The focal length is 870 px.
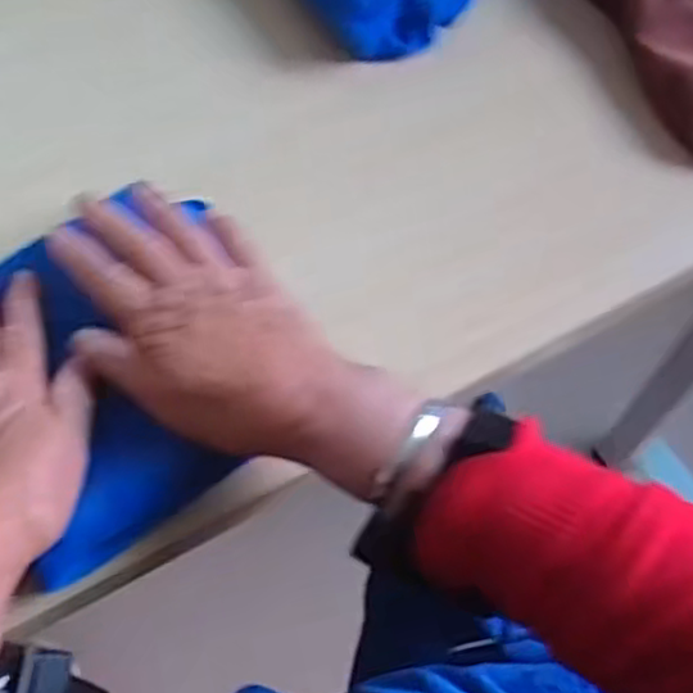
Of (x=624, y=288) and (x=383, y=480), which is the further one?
(x=624, y=288)

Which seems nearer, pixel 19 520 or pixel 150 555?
pixel 19 520

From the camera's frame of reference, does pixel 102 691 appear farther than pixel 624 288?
Yes

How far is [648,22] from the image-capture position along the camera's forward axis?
1.940 feet

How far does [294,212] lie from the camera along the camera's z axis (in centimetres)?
69.1

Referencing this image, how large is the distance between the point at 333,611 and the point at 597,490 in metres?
0.45

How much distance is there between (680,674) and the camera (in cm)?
29.3

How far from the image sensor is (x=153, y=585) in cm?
73.5

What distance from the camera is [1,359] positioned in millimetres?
407

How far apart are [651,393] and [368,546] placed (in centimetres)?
85.7

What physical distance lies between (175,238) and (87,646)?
0.45m

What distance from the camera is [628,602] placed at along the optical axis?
298mm

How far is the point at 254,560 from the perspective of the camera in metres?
0.74

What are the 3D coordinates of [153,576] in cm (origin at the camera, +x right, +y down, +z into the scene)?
(-17.1, 20.4, 73.7)

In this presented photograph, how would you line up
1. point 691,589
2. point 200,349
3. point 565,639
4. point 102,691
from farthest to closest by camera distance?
point 102,691, point 200,349, point 565,639, point 691,589

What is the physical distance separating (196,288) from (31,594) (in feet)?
0.52

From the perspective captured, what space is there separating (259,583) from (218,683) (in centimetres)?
9.4

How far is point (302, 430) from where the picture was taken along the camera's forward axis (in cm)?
35.3

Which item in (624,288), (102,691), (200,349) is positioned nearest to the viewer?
(200,349)

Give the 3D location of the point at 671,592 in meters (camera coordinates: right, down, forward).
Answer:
(0.110, 0.084, 0.288)

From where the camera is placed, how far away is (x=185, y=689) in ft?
2.35

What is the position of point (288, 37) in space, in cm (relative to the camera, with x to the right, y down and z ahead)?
(-4.3, -21.7, 65.7)

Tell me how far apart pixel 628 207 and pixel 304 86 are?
0.816 ft
